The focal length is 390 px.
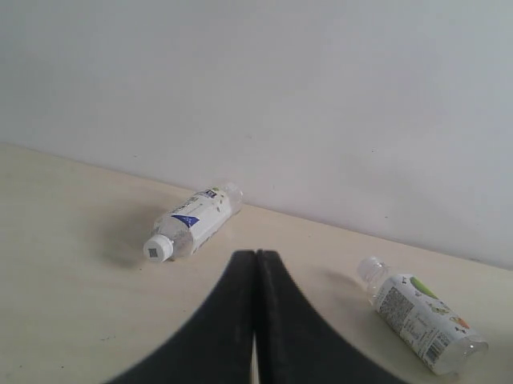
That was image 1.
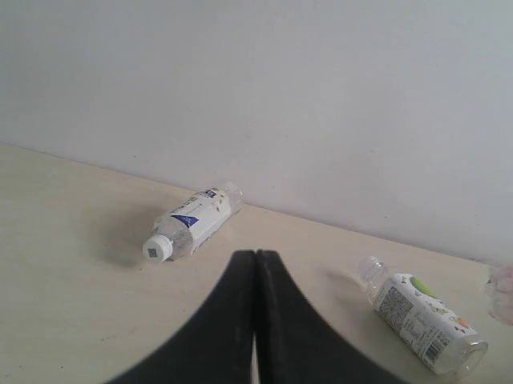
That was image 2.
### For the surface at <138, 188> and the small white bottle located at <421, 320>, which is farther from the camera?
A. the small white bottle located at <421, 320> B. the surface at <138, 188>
B. the surface at <138, 188>

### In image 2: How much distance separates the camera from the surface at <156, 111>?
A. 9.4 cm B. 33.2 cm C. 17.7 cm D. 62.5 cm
D. 62.5 cm

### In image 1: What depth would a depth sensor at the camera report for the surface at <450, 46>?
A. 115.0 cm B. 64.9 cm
B. 64.9 cm

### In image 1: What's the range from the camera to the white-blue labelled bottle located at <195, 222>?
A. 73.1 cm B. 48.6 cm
B. 48.6 cm

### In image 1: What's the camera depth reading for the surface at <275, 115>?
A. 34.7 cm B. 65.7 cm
B. 65.7 cm

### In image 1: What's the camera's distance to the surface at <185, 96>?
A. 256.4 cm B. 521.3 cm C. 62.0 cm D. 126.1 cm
C. 62.0 cm

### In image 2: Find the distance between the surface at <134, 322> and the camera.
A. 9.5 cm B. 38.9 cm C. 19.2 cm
B. 38.9 cm

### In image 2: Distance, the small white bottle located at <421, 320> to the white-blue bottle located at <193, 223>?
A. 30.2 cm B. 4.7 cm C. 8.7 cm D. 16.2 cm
A. 30.2 cm

